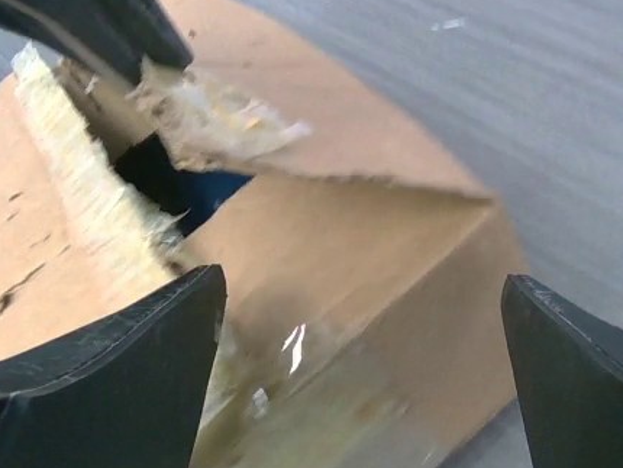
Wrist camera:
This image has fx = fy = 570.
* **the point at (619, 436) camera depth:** 7.9cm.
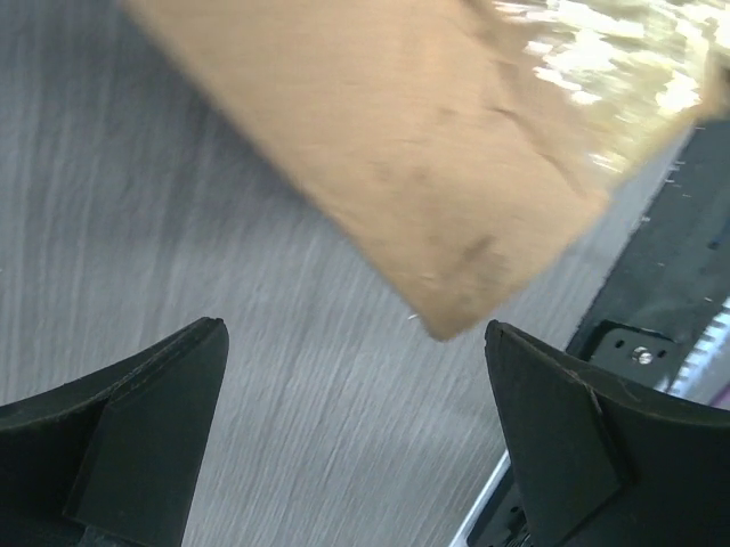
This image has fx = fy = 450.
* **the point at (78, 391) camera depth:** 8.6cm.
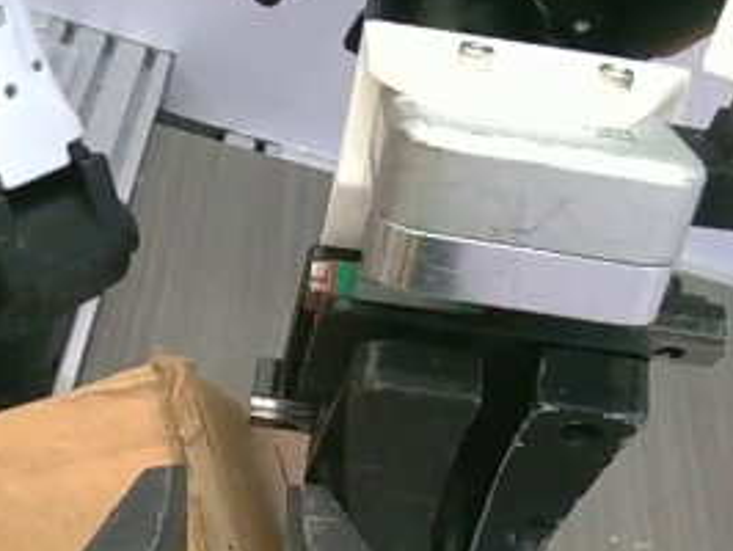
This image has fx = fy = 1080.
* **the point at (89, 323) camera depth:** 60.0cm.
